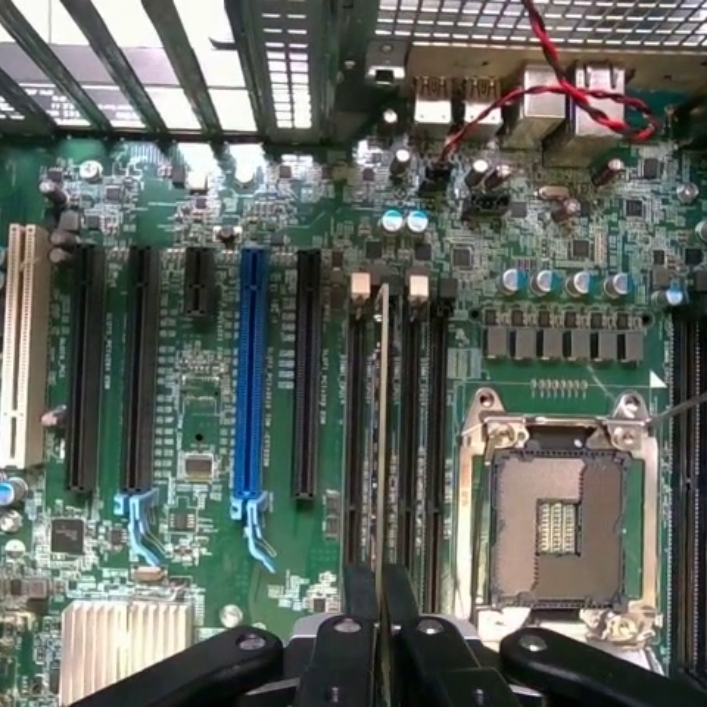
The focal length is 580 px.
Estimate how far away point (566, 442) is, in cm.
21.8
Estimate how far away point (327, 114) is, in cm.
20.2
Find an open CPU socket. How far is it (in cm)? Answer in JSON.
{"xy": [564, 517], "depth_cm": 21.8}
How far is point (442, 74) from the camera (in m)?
0.204
